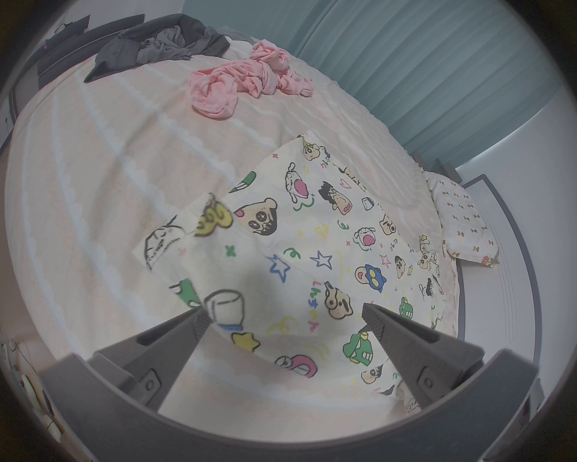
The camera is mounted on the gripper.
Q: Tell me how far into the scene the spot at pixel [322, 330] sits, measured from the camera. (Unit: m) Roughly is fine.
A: Its depth is about 0.13 meters.
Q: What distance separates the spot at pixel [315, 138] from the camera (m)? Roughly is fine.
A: Roughly 0.24 meters from the viewpoint.
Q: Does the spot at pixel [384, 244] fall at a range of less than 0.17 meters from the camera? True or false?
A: False
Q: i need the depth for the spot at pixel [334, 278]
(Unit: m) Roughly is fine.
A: It's roughly 0.17 meters from the lens.
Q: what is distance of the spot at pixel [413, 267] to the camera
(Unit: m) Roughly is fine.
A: Looks like 0.28 meters.
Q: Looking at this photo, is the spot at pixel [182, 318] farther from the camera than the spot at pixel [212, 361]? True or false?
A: False
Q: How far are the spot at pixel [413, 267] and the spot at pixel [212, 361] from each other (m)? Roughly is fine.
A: My estimate is 0.38 meters.
